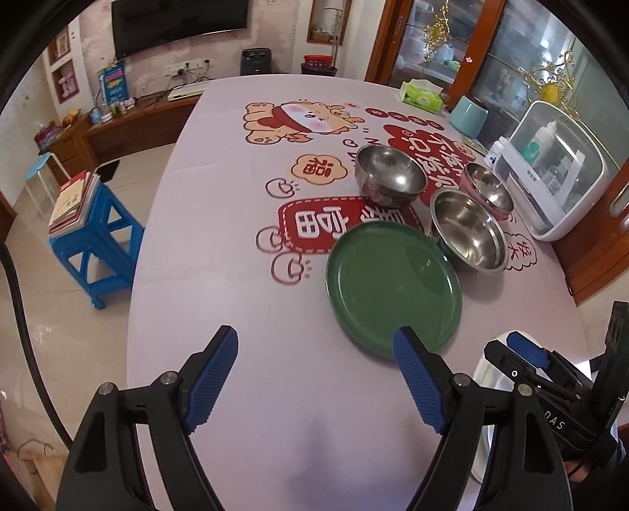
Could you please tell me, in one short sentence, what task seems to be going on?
Grippers seem to be about to handle or arrange dishes on a table.
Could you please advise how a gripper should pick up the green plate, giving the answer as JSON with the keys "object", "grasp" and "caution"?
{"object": "green plate", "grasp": "pinch the rim from the side facing away from the metal bowls", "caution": "lift slowly and keep it level to avoid knocking the nearby bowls"}
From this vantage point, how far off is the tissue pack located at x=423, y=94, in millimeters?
From where the picture was taken, the tissue pack located at x=423, y=94 is about 587 millimetres away.
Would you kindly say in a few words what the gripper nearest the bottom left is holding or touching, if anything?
Nothing; its jaws are open and empty.
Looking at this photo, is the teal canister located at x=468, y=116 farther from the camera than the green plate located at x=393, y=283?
Yep
